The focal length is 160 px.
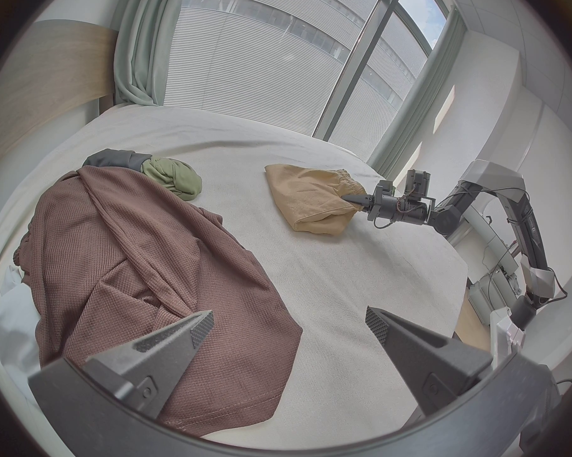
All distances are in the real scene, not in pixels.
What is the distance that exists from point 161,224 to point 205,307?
11.5cm

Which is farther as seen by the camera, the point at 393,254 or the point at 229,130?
the point at 229,130

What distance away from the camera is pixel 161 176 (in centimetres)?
23.6

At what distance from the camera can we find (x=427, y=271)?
1.333 ft

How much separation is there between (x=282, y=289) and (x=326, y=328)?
0.08 metres

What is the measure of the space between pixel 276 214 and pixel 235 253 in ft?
0.49

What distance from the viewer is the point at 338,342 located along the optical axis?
0.19 metres

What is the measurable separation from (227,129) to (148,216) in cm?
60.2

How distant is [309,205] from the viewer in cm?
33.1

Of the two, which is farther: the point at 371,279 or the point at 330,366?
the point at 371,279

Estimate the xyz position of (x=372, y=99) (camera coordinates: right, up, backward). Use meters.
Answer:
(0.813, 1.216, -1.178)

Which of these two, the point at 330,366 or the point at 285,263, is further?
the point at 285,263

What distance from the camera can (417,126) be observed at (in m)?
1.34

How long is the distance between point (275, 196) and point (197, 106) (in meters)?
1.09

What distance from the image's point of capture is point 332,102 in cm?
117.7

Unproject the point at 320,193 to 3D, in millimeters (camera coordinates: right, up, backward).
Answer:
(78, 80, -361)

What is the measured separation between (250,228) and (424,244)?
68.9 centimetres

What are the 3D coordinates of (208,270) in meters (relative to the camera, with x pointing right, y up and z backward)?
(-0.102, -0.055, -0.198)

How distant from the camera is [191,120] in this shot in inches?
23.14

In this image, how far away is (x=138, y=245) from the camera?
141 millimetres

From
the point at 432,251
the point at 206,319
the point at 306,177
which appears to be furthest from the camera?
the point at 432,251

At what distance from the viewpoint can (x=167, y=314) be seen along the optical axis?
0.12 m

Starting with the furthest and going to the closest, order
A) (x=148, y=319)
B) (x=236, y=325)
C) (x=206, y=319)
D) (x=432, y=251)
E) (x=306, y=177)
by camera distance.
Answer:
(x=432, y=251) > (x=306, y=177) > (x=236, y=325) > (x=148, y=319) > (x=206, y=319)
